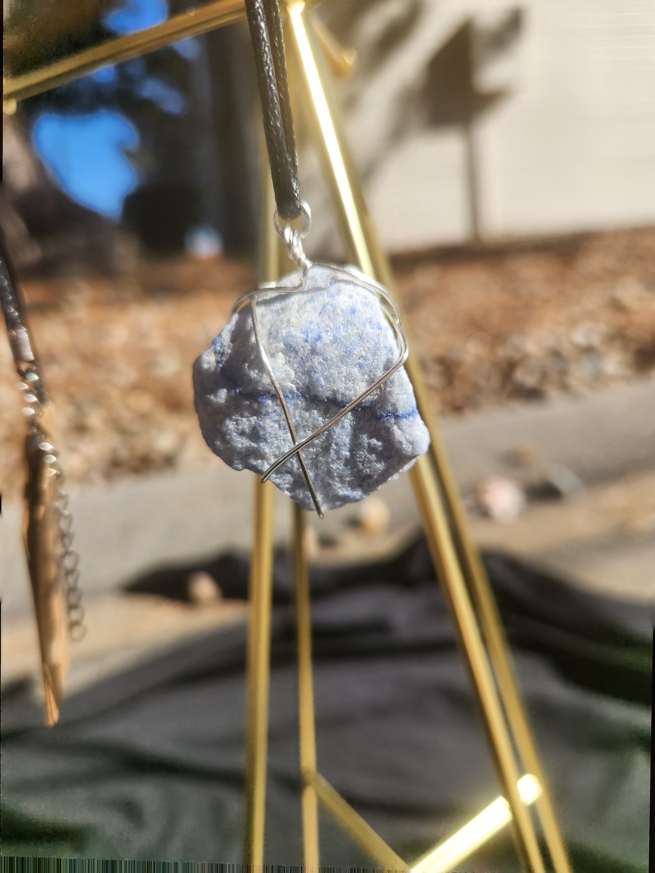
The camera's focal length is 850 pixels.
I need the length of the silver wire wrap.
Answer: Roughly 3.9 cm.
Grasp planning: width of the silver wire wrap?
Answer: Around 1.9 cm, I'd say.
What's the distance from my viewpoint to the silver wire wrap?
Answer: Around 10.6 cm.
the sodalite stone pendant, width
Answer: 2.9 cm
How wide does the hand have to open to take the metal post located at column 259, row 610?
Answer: Something like 0.3 cm.
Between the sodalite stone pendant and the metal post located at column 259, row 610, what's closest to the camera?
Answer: The sodalite stone pendant, it seems.
